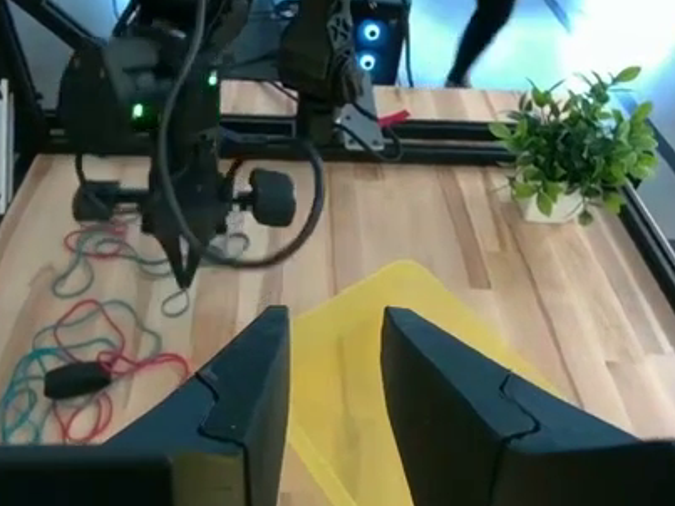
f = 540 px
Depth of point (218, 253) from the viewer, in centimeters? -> Looking through the camera, point (218, 253) is about 57.0 cm away.
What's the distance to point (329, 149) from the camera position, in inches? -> Point (329, 149) sits 27.6 in from the camera.
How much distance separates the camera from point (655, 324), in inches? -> Looking through the camera, point (655, 324) is about 22.6 in away.
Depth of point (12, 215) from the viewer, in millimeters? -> Seen from the camera, point (12, 215) lies at a depth of 590 mm.
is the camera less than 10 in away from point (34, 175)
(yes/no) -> no
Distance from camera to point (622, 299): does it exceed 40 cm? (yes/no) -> yes
